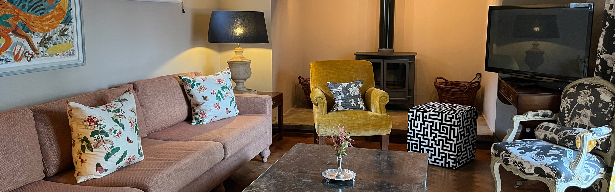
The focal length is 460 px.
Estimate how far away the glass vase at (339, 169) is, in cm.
226.2
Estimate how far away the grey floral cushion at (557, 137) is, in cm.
278.1
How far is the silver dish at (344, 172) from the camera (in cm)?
226.4
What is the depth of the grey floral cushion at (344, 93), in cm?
377.9
